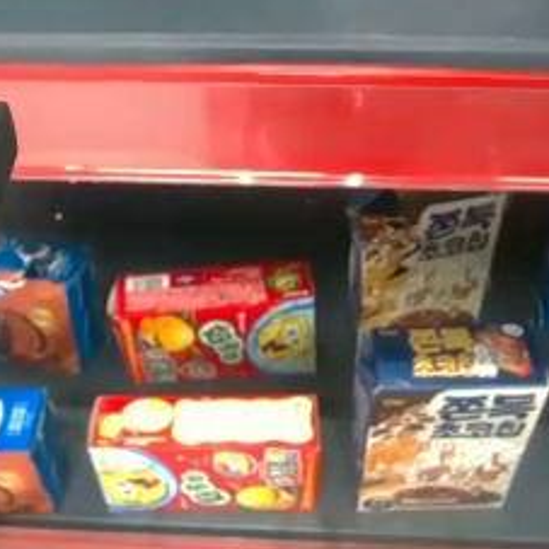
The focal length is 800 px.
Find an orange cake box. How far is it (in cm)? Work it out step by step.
Location: (192, 453)
Opposite edges: (90, 453), (320, 453)
Size in the image = 320 - 90 = 230 px
Physical size ≈ 15.3 cm
Depth = focal length × physical size / size in the image = 800 × 15.3 / 230 = 53.2 cm
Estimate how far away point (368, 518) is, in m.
0.565
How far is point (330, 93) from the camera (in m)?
0.272
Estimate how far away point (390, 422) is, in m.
0.498
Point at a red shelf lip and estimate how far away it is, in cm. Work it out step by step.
Location: (148, 124)
Opposite edges: (257, 182), (260, 66)
Size in the image = √((260 - 257)² + (182 - 66)²) = 116 px
Physical size ≈ 4.1 cm
Depth = focal length × physical size / size in the image = 800 × 4.1 / 116 = 28.3 cm
